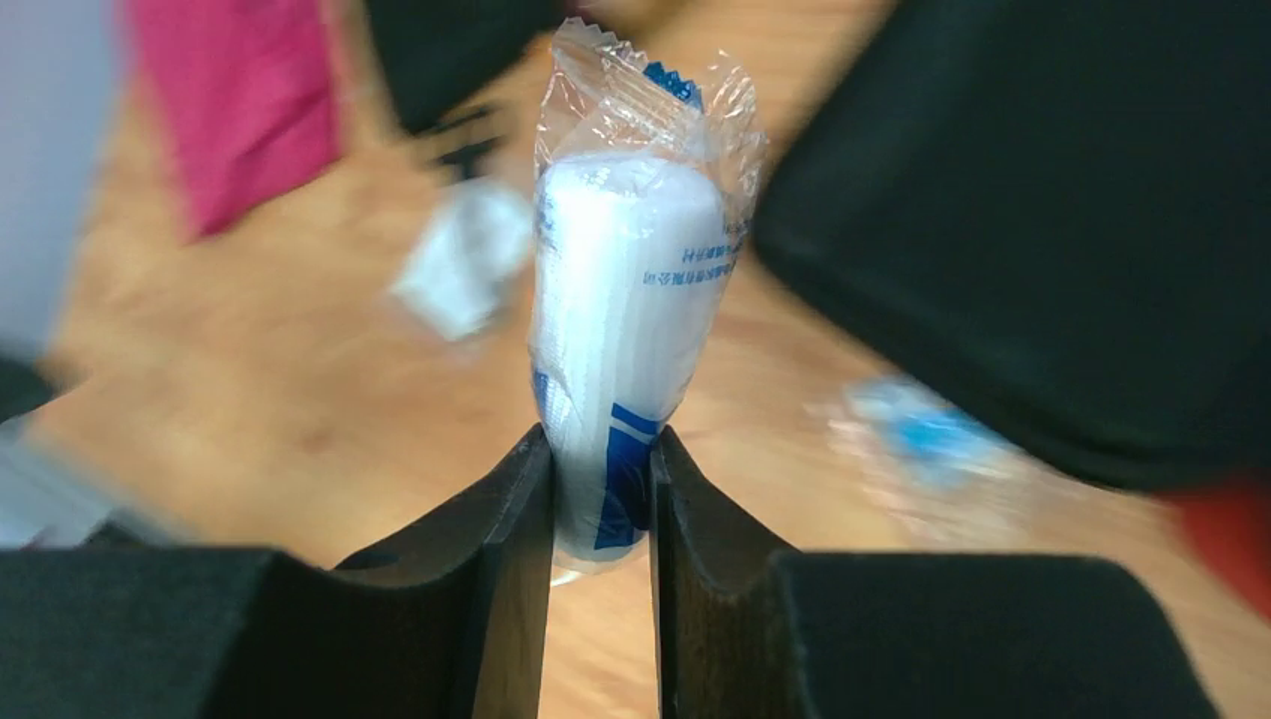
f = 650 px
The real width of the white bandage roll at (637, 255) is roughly 3 centimeters.
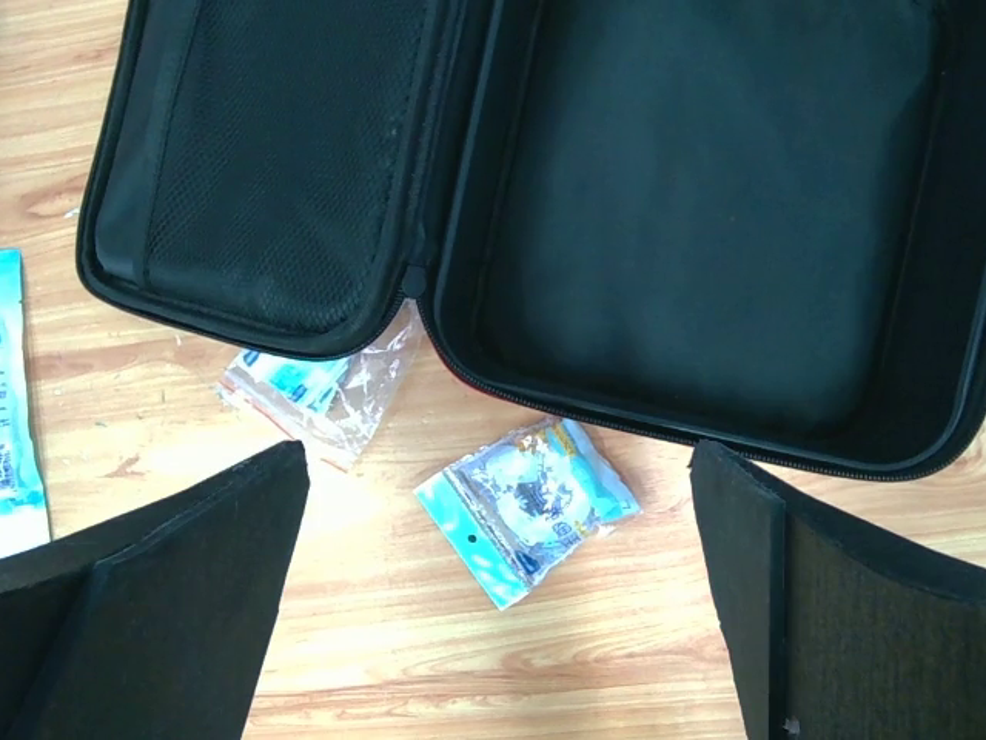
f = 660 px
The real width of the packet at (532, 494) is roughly 9 centimeters.
